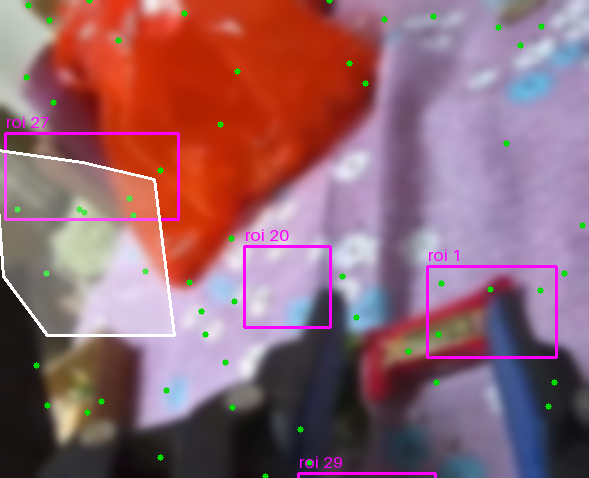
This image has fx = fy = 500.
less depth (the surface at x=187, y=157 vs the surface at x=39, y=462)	The surface at x=39, y=462
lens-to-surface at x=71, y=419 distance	36.8 cm
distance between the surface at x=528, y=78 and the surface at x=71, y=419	41.6 cm
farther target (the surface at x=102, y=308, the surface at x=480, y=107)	The surface at x=102, y=308
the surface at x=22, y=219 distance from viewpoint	307.1 cm
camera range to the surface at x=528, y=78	23.1 cm
